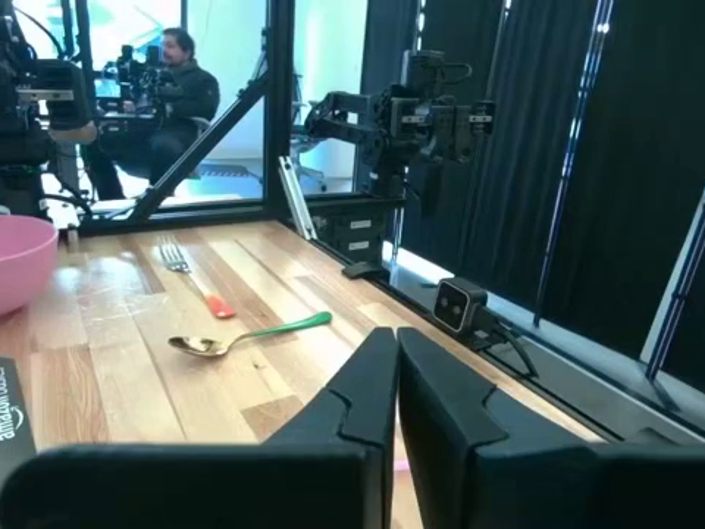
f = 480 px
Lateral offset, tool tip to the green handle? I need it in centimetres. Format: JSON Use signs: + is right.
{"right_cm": -4.4}
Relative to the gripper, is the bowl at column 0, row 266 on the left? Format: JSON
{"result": true}
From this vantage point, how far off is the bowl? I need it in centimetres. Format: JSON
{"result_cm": 40.7}
